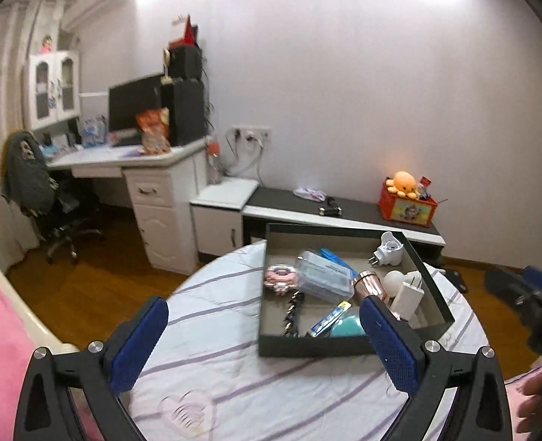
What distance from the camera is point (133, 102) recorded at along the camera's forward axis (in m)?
1.193

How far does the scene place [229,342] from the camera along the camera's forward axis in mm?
265

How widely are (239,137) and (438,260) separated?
1.420 m

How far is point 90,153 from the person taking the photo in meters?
1.253

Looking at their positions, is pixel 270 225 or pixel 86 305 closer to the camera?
pixel 270 225

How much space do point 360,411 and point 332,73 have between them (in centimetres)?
141.3

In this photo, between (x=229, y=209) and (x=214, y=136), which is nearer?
(x=229, y=209)

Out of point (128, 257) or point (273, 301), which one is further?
point (128, 257)

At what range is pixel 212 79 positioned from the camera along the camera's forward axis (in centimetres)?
121.9

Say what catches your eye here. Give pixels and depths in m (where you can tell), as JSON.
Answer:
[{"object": "clear plastic case", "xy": [324, 279]}, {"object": "copper-coloured cylinder", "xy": [371, 285], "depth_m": 0.312}, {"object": "blue narrow box", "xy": [329, 319], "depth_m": 0.282}, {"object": "dark shallow tray", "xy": [305, 347], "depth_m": 0.236}, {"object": "white charger", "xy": [406, 296], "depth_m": 0.289}, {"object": "white plug adapter", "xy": [389, 247], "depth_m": 0.412}]

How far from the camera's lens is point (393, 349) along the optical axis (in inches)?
2.82

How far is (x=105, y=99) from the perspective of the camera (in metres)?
1.385

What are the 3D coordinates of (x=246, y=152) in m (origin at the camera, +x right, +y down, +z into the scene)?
(-0.154, -0.429, 1.424)

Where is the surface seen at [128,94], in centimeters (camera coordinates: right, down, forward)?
(-94.1, -86.4, 117.1)

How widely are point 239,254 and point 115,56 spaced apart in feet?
6.377

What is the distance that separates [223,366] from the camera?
0.233m

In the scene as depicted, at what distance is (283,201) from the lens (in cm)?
133.0

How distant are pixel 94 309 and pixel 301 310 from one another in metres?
1.317
